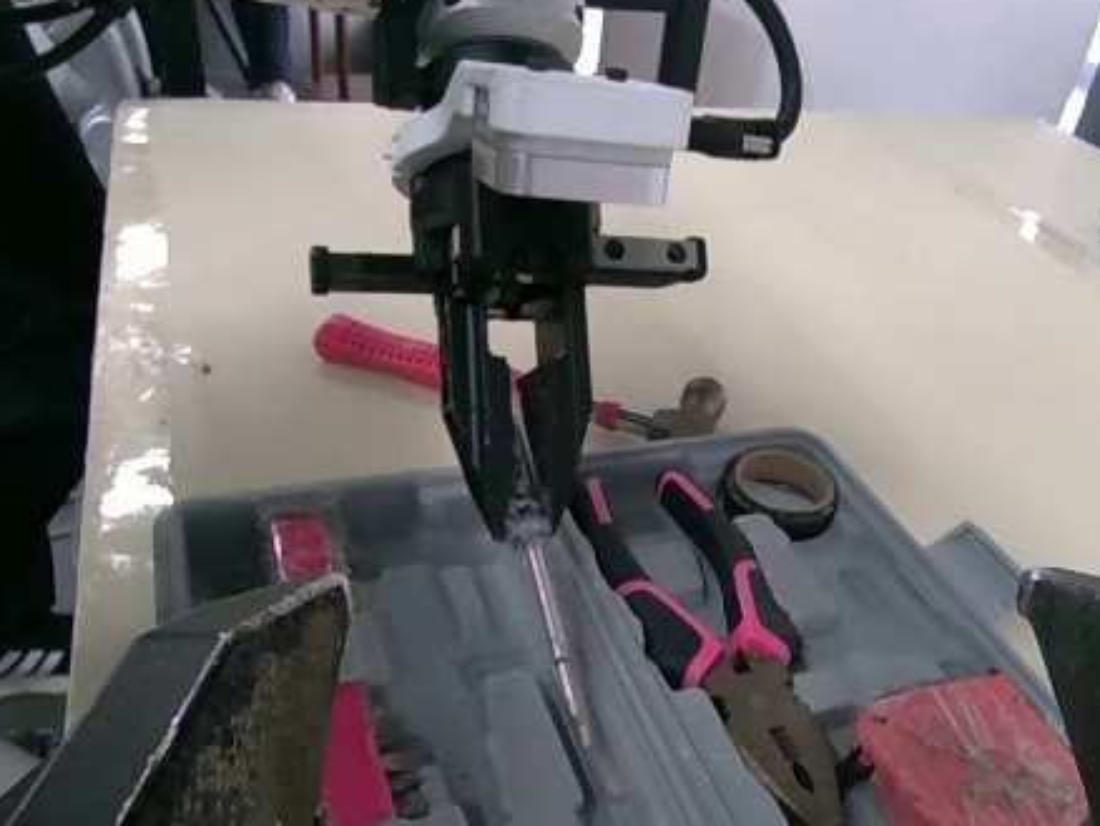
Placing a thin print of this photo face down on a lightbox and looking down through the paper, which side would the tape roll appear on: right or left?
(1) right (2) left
2
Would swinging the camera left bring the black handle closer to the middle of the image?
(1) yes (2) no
2
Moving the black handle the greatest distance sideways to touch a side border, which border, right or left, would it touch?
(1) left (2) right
1
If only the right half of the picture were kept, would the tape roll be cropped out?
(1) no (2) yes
1
